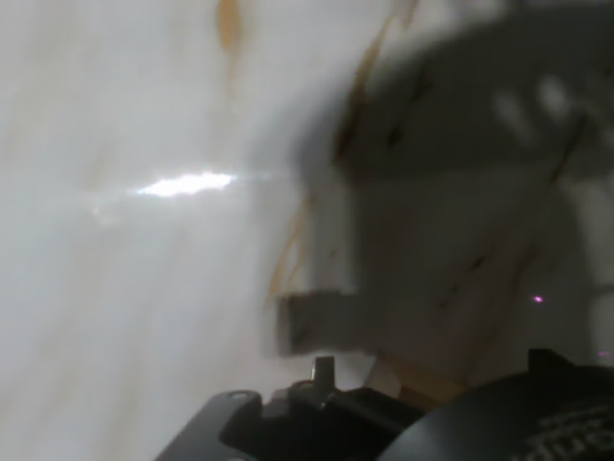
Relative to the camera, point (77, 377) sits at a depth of 28.0 centimetres.
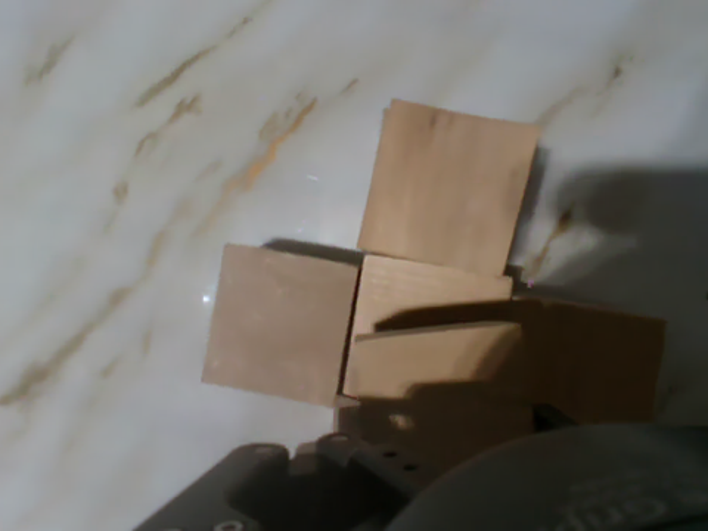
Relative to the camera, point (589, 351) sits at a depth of 26.3 centimetres.
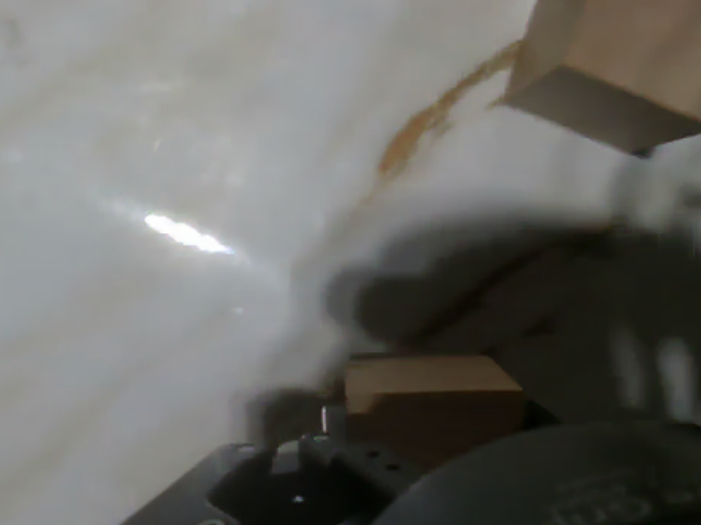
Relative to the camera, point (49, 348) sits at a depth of 26.5 centimetres.
